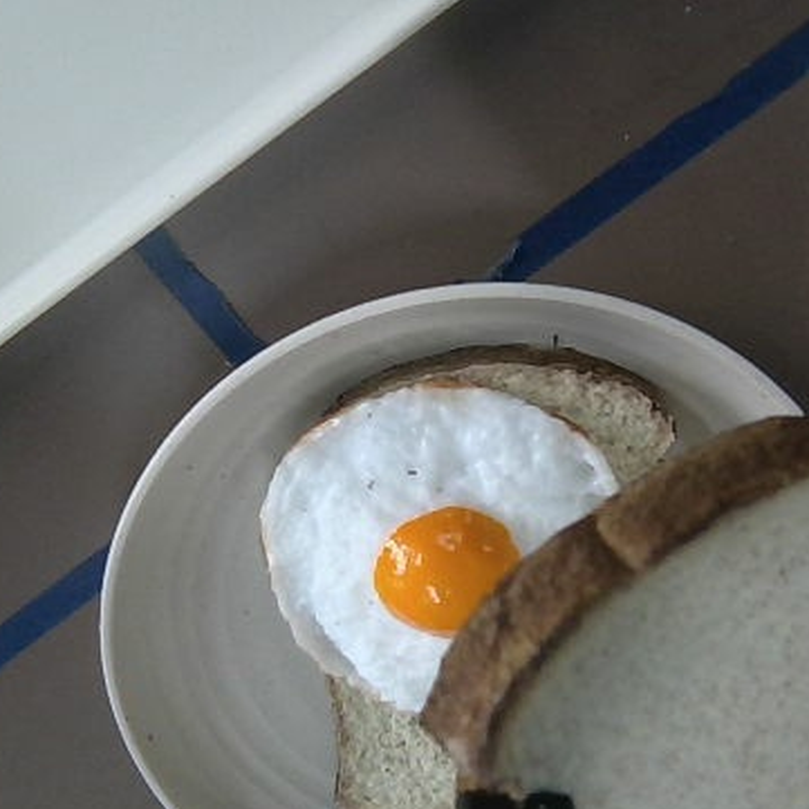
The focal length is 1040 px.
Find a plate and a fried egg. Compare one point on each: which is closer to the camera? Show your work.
Plate: at (173, 659), depth ≈ 28.0 cm
Fried egg: at (438, 552), depth ≈ 25.0 cm
Comparison: 25.0 < 28.0
Closer to the camera: fried egg
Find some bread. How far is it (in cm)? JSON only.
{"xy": [724, 684], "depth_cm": 17.7}
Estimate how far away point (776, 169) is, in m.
0.246
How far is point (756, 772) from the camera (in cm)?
19.2
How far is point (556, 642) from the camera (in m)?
0.156
